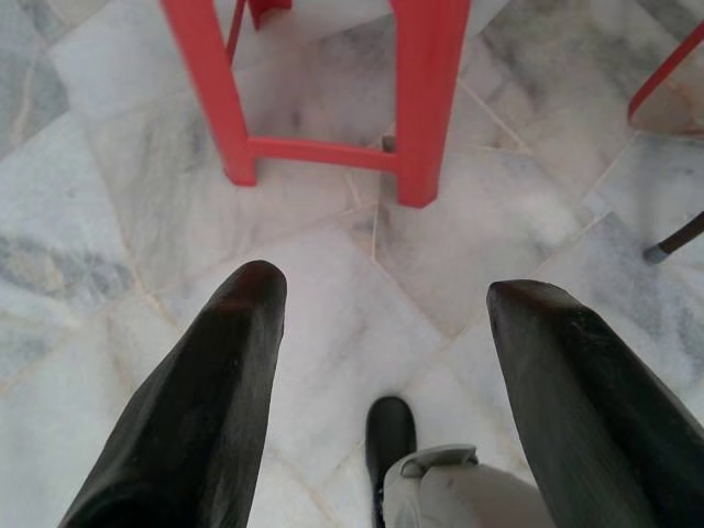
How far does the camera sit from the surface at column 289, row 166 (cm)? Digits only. 72.2
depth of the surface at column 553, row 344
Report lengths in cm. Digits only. 7.2
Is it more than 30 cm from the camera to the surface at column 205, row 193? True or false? true
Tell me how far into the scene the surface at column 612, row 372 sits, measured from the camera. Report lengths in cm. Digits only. 6.3
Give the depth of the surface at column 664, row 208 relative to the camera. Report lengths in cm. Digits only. 69.9
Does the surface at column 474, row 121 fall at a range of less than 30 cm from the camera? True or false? false
